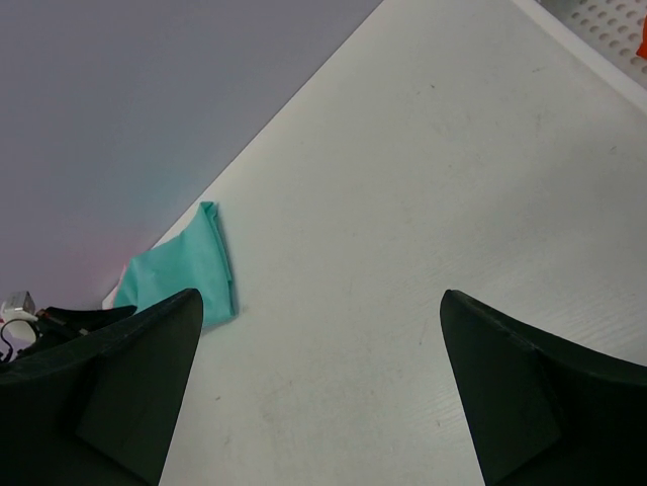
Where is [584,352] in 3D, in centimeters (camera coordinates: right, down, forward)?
(5.6, 2.4, 8.3)

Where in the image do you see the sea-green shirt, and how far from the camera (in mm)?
(182, 273), 674 mm

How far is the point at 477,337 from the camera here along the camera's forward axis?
0.111 meters

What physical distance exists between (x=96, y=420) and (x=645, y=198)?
0.341m

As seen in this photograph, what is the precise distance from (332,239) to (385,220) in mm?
75

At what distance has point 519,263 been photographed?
32.2 centimetres

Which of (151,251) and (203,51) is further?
(151,251)

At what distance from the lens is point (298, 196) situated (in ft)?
1.740

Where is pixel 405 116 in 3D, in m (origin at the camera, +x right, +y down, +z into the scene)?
(0.093, -0.137, 0.438)

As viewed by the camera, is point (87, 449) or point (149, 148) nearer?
point (87, 449)

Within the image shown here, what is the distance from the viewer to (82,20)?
0.433 meters

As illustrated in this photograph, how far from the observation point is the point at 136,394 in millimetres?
99

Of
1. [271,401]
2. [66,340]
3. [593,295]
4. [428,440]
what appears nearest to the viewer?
[593,295]

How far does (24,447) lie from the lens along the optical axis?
0.063m

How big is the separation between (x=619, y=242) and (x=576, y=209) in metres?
0.038

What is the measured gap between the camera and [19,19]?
1.365ft

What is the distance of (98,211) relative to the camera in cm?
68.1

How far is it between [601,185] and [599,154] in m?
0.026
